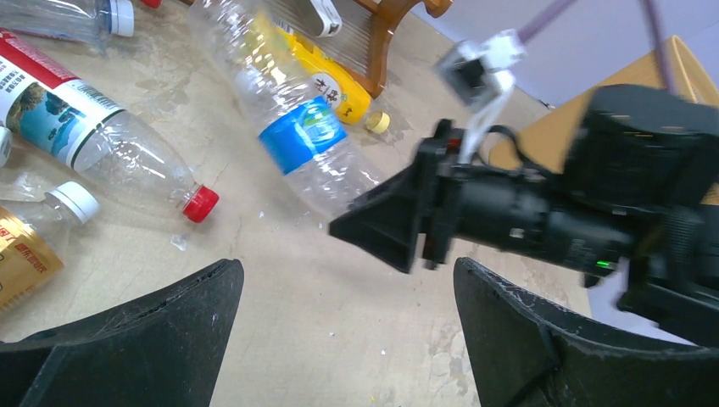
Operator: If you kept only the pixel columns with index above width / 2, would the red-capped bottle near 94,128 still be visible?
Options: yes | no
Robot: no
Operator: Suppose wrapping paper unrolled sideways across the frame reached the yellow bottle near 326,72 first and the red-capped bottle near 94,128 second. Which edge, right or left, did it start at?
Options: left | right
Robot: right
